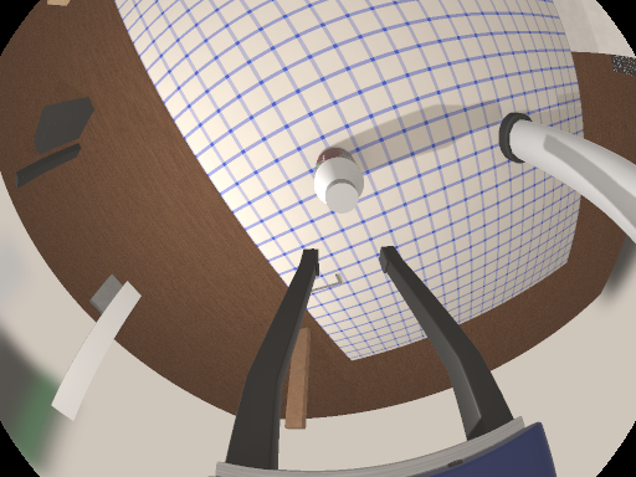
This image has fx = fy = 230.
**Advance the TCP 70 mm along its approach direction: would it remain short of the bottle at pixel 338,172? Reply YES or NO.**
YES.

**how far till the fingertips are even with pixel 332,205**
68 mm.

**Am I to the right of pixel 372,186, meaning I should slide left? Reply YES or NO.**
NO.

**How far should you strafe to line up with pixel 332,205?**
7 mm to the left.

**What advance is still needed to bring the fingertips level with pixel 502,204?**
188 mm.

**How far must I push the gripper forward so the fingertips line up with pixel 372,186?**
198 mm.

